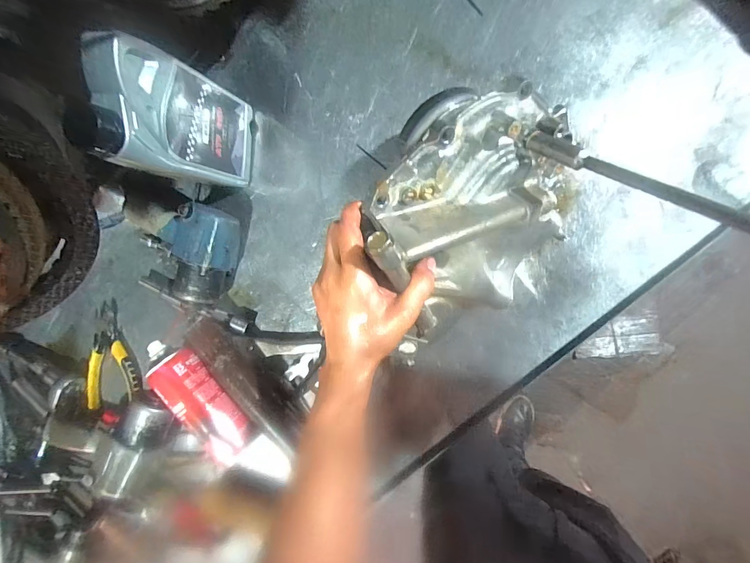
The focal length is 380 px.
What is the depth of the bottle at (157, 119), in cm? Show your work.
Opposite edges: (85, 81), (253, 119)
Physical span ~ 19.9 cm
Apparent span = sqrt((253 - 85)**2 + (119 - 81)**2) = 172 px
Distance = focal length * physical span / apparent span = 380 * 19.9 / 172 = 44.0 cm
